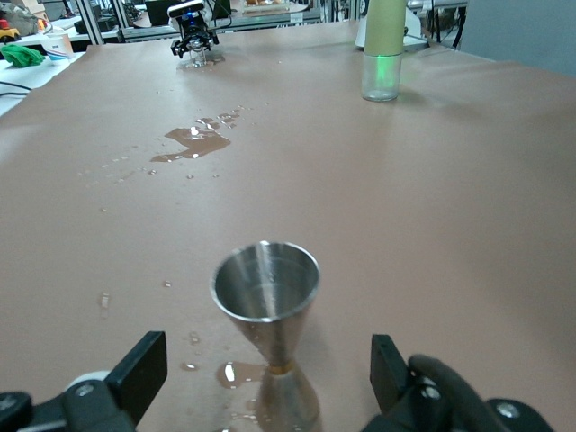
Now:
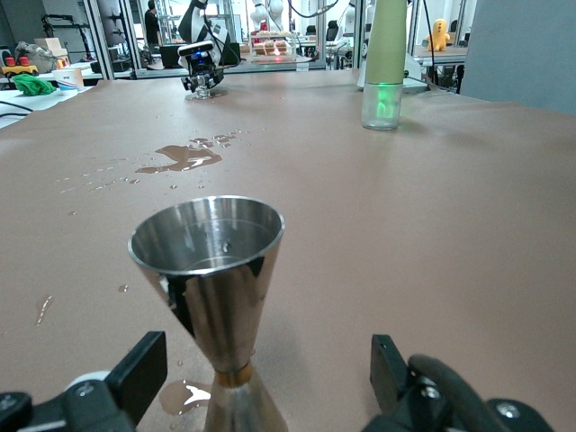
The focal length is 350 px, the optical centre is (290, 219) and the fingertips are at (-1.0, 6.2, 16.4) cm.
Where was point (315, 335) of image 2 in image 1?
[332, 319]
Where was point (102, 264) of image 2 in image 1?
[143, 261]
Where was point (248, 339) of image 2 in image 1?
[292, 345]
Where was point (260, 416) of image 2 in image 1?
[300, 393]
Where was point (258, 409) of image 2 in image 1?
[298, 388]
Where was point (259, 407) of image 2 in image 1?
[299, 387]
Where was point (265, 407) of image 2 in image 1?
[303, 387]
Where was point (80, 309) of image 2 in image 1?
[135, 304]
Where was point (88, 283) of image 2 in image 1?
[135, 279]
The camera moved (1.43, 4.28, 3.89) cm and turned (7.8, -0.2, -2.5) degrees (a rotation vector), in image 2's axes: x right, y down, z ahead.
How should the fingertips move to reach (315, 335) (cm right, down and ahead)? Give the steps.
In image 1: (332, 319)
Lens distortion: small
Corrected for the turn = (332, 319) rotated by (-7.8, 0.2, 2.5) degrees = (330, 375)
Shift in y = 375 - 335 = 40 px
Pixels from centre = 375 - 219 = 156 px
Depth = (focal length * move down - pixels from centre * move ahead) / shift = (350 * 4.28 - 156 * 3.89) / 40 = (1498 - 606.84) / 40 = 891.16 / 40 = 22.3 cm
Right of the camera = (x - centre x) * depth / focal length = (315 - 290) * 22.3 / 350 = 1.6 cm
Down from the camera = (y - centre y) * depth / focal length = (335 - 219) * 22.3 / 350 = 7.4 cm
From the fingertips = (right, down, depth) - fingertips = (1.6, 7.4, 22.3) - (-1.0, 6.2, 16.4) = (2.6, 1.2, 5.9) cm
Between the fingers? no
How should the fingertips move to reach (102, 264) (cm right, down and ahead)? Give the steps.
In image 1: (143, 261)
Lens distortion: small
Corrected for the turn = (143, 261) rotated by (-7.8, 0.2, 2.5) degrees = (138, 304)
Shift in y = 304 - 264 = 40 px
Pixels from centre = 304 - 219 = 85 px
Depth = (focal length * move down - pixels from centre * move ahead) / shift = (350 * 4.28 - 85 * 3.89) / 40 = (1498 - 330.65) / 40 = 1167.35 / 40 = 29.2 cm
Right of the camera ~ -15.9 cm
Down from the camera ~ 3.7 cm
From the fingertips = (right, down, depth) - fingertips = (-15.9, 3.7, 29.2) - (-1.0, 6.2, 16.4) = (-14.9, -2.5, 12.8) cm
Between the fingers? no
